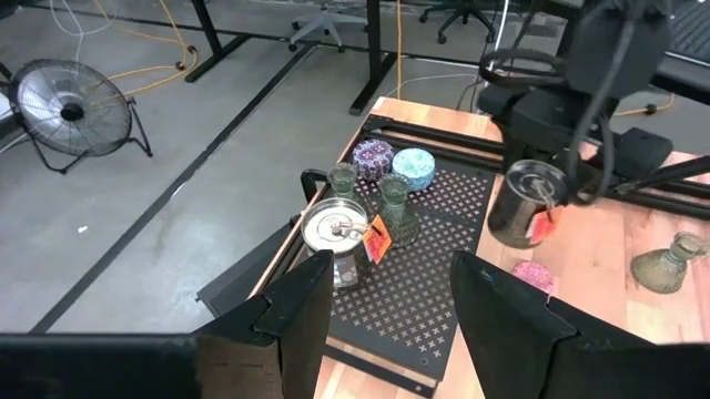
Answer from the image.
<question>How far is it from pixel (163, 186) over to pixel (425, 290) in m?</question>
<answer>1.91</answer>
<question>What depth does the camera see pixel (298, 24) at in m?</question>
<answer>3.08</answer>
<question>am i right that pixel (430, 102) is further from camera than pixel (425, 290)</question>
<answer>Yes</answer>
